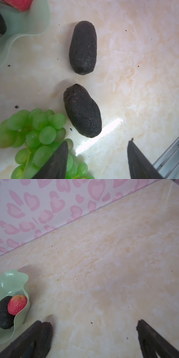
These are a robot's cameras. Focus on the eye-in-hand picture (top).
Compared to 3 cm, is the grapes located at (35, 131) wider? No
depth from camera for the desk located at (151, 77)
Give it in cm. Roughly 26.5 cm
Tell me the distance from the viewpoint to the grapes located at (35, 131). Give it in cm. Roughly 12.0 cm
